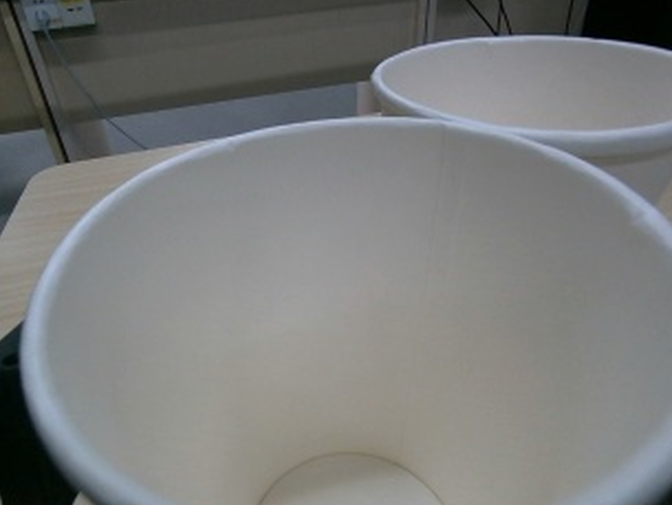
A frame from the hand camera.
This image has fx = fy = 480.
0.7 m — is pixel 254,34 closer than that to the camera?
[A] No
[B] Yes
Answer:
A
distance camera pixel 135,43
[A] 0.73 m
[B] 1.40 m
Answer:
B
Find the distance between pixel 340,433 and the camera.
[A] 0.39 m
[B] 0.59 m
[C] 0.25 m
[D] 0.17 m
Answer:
D
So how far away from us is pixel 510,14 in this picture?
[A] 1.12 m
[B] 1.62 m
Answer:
B
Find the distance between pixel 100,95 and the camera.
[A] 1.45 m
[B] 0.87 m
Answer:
A
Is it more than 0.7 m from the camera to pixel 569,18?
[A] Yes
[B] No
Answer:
A
